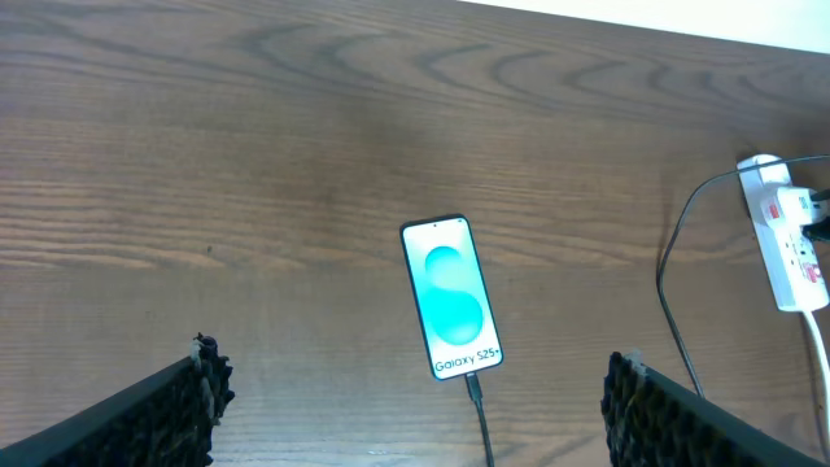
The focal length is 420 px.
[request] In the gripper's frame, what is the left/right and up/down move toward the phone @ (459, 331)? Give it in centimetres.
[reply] Shift 4.1 cm to the right and 19.9 cm down.
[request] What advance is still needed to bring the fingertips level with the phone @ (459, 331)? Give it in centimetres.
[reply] Close to 26.2 cm.
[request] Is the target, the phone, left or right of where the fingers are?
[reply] Easy: right.
